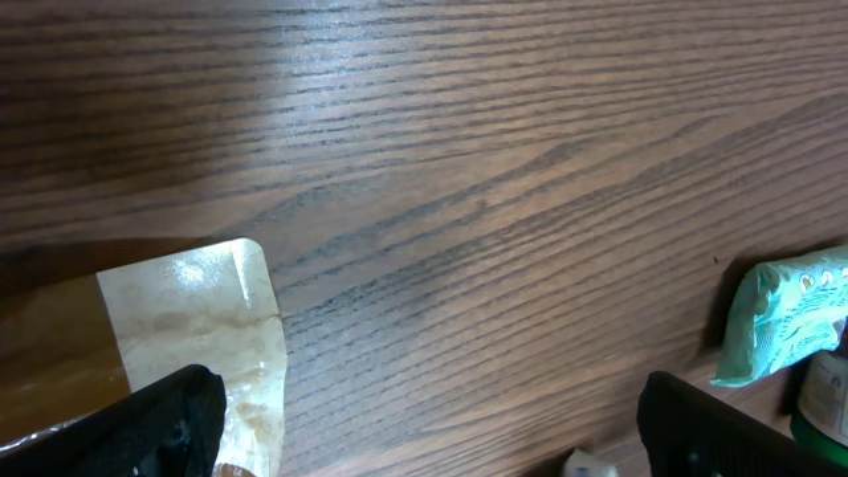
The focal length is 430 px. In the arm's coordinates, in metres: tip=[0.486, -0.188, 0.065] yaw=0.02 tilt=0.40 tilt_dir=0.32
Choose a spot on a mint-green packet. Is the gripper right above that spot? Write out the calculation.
Mint-green packet: at (790, 302)
Going straight down, the gripper lands at: (351, 273)
Error right in the image: about 0.228 m
Error up in the image: about -0.043 m
Image right, in the arm's axes = (cos(yaw), sin(yaw)) = (cos(0.02), sin(0.02)) = (1.000, 0.020)
Image up, in the arm's axes = (-sin(yaw), cos(yaw)) = (-0.020, 1.000)
Move = error right * image right + error up * image up = 0.228 * (1.000, 0.020) + (-0.043) * (-0.020, 1.000) = (0.229, -0.038) m
Goal = tip + move = (0.486, -0.188) + (0.229, -0.038) = (0.715, -0.226) m
Length of the move = sqrt(0.229^2 + (-0.038)^2) = 0.232 m
Lined up (within 0.02 m)? 0.232 >= 0.02, so no
